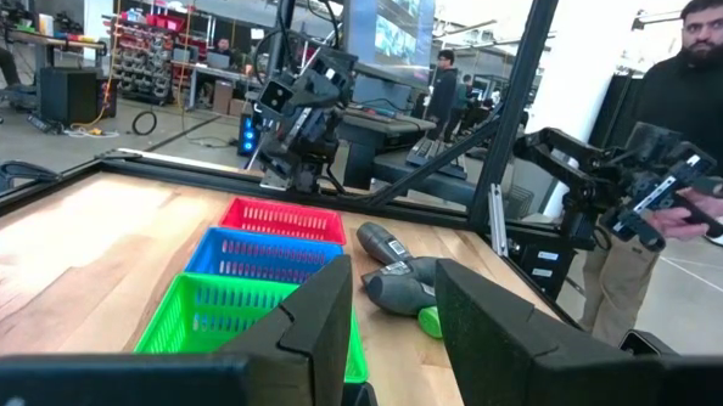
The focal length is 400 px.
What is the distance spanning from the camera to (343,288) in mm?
85

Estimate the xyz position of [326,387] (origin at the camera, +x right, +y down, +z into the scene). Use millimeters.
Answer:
(-6, 33, 70)

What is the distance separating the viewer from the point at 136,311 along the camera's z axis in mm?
379

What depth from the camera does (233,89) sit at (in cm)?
439.4

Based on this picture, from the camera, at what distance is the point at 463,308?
85mm

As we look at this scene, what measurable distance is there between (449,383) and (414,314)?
0.105 m

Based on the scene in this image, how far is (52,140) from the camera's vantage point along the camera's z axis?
10.180 ft

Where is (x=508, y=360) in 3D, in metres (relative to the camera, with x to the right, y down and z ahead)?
(0.025, 0.026, 0.066)

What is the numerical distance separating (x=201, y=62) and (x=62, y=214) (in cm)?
412.5

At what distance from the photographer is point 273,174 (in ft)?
2.618

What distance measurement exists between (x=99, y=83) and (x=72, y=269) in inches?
162.37

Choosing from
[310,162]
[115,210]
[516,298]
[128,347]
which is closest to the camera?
[516,298]

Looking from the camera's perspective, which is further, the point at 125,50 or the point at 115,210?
the point at 125,50

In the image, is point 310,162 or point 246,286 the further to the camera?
point 310,162

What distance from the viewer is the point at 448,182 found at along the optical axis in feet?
3.312

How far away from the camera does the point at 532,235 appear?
100.3cm

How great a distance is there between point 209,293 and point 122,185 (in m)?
0.431

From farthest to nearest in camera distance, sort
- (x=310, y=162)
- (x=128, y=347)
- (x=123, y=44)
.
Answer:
1. (x=123, y=44)
2. (x=310, y=162)
3. (x=128, y=347)

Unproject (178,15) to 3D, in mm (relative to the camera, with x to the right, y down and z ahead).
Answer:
(-1854, -1903, 3945)

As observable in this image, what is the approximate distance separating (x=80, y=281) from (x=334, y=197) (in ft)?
1.625

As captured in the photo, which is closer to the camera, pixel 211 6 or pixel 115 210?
pixel 115 210

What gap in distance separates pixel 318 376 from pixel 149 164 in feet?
2.676

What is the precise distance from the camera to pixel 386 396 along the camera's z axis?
361mm
